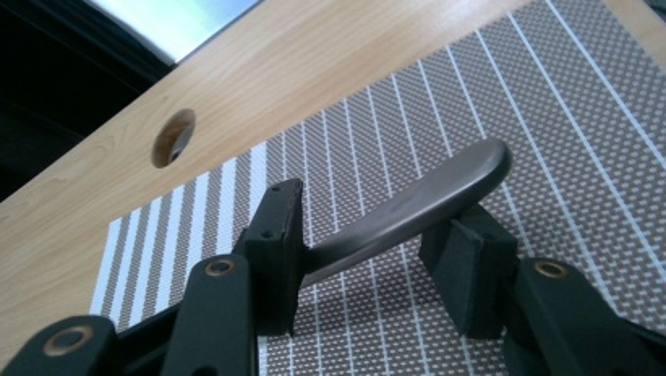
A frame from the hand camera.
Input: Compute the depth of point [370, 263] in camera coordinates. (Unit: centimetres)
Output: 13.0 cm from the camera.
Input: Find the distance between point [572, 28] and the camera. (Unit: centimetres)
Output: Looks like 12.3 cm.
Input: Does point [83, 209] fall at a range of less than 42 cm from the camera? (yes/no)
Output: yes
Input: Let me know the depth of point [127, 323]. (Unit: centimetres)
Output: Somewhere near 19.8 cm.
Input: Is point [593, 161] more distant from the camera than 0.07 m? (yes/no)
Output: yes
